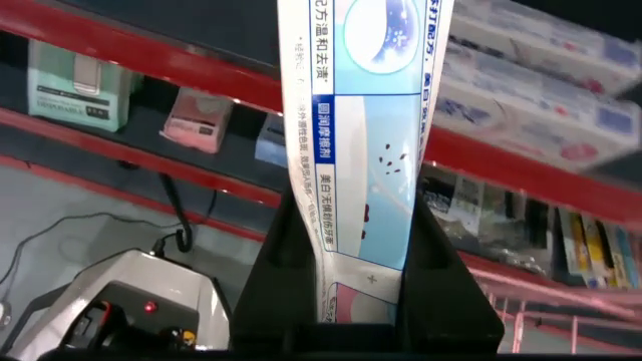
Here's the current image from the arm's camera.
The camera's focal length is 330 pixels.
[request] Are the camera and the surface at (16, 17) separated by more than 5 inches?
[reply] Yes
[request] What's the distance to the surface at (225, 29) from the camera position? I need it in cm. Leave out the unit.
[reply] 28.5
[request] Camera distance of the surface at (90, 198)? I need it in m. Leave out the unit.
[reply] 1.093
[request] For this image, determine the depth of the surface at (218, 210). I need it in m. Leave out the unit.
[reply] 1.054
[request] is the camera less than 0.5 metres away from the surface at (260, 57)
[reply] Yes
